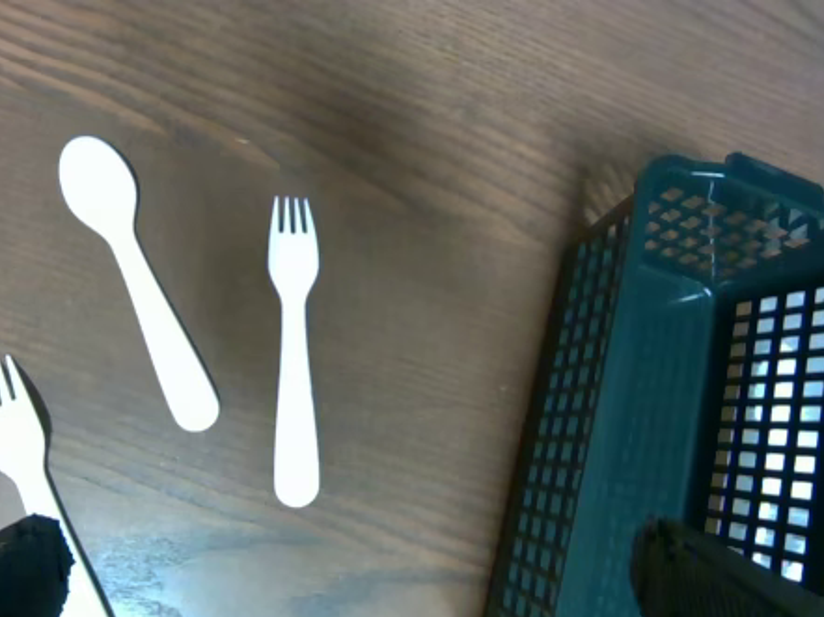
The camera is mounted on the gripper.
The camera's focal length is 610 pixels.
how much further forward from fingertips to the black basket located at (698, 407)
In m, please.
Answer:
0.225
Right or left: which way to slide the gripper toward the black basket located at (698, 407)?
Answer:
right
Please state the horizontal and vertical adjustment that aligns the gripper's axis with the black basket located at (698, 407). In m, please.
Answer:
0.205 to the right, 0.118 down
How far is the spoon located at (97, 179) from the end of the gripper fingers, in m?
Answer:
0.269
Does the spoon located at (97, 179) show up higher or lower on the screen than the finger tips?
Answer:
higher
